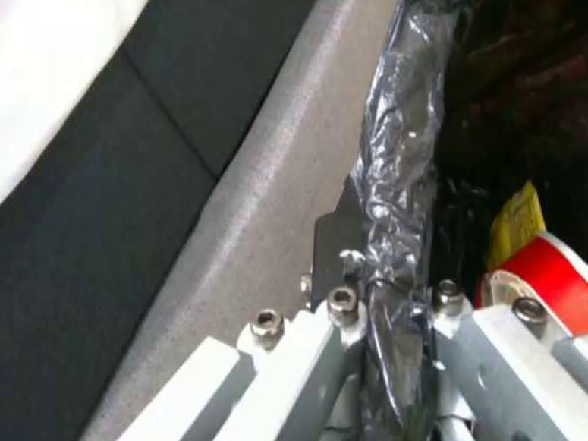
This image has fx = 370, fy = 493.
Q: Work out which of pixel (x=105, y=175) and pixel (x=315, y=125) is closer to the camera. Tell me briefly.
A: Closer: pixel (x=105, y=175)
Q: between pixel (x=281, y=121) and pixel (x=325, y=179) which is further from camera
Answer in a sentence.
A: Pixel (x=325, y=179) is the farther one.
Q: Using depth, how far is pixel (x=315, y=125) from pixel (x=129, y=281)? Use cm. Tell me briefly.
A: About 21.0 centimeters apart.
